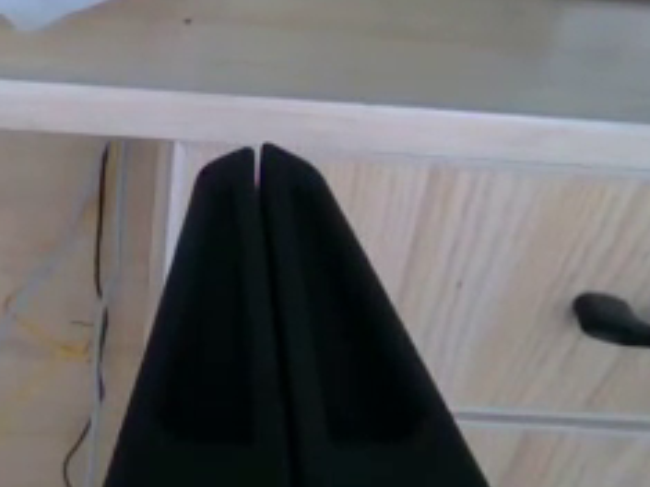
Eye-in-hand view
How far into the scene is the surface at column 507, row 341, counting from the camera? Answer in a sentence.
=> From where the picture was taken, the surface at column 507, row 341 is about 37.1 centimetres away.
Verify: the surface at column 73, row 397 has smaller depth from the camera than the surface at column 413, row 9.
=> no
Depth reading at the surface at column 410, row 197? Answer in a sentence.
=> Relative to the camera, the surface at column 410, row 197 sits at a depth of 32.2 centimetres.
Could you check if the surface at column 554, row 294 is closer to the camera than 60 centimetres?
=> yes
